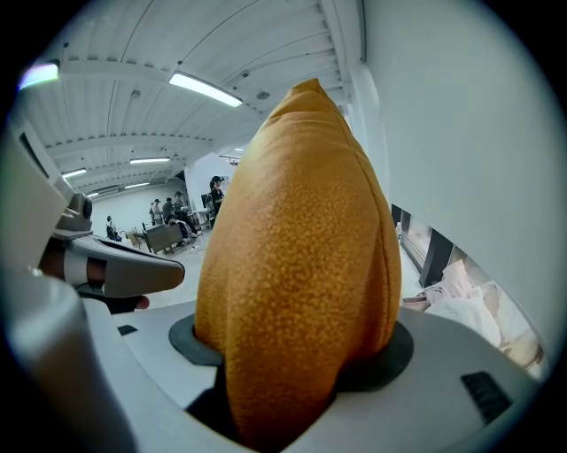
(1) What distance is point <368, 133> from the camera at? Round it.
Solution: The camera sees point <368, 133> at a depth of 47 inches.
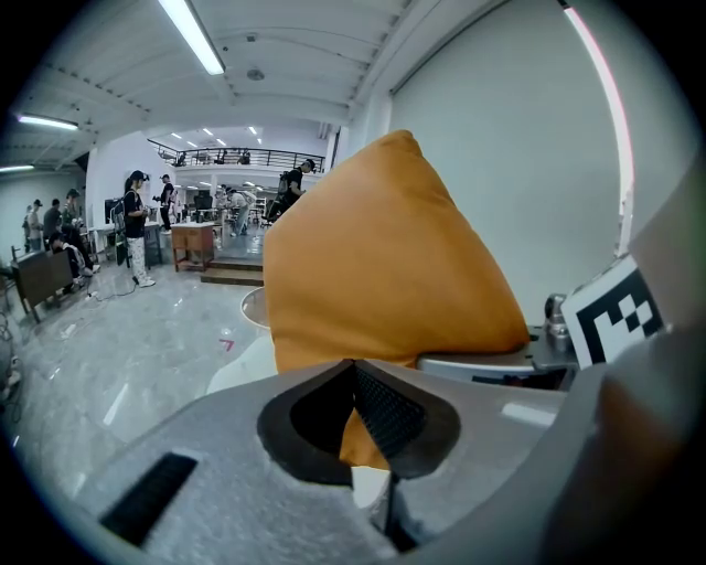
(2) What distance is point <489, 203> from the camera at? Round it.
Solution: The camera sees point <489, 203> at a depth of 21 inches.
